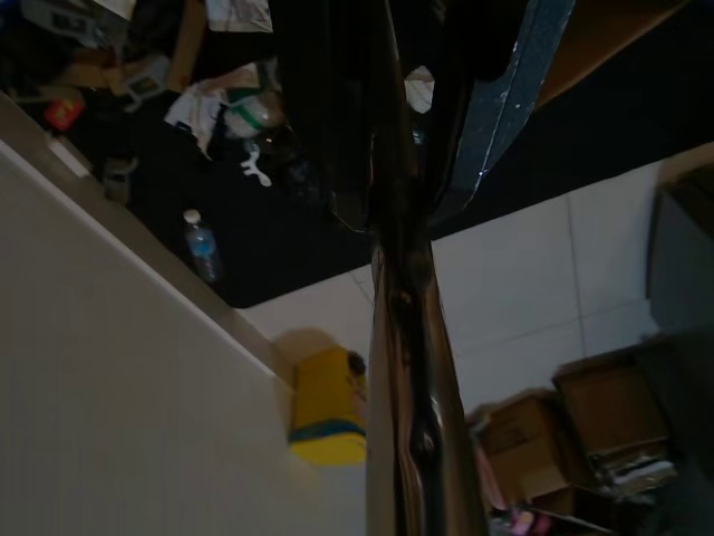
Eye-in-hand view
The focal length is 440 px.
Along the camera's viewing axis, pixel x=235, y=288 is 99.9 cm out.
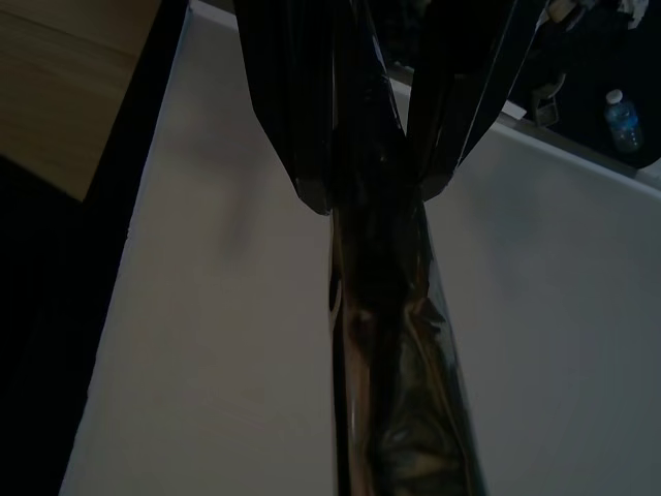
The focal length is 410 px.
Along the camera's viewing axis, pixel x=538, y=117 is 81.1 cm out.
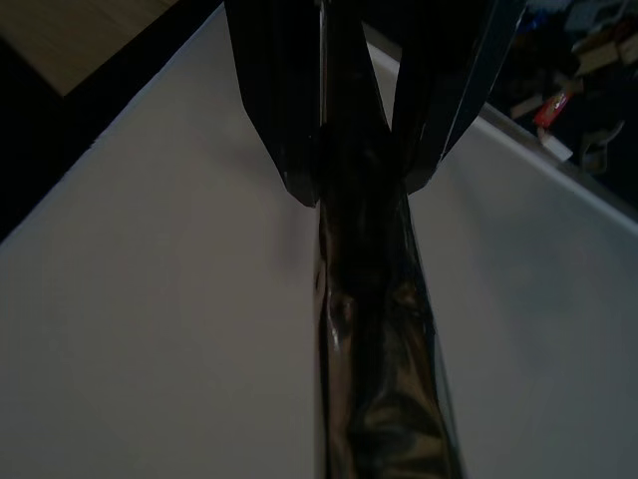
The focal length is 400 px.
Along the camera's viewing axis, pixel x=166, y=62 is 45.0 cm out.
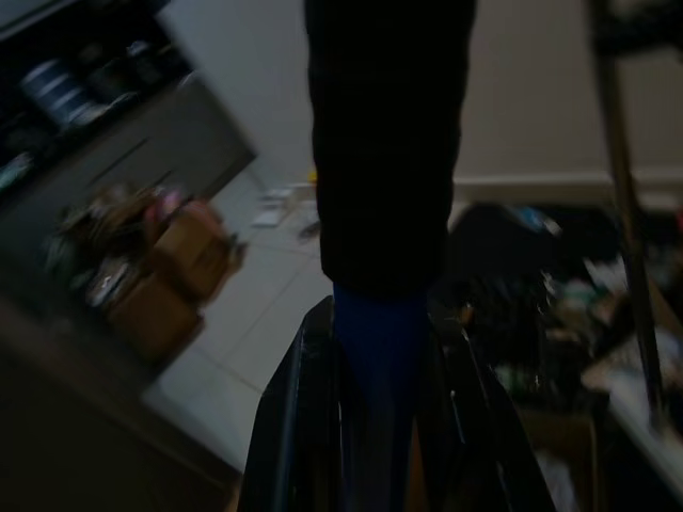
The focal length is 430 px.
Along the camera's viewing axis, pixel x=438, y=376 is 7.3 cm out.
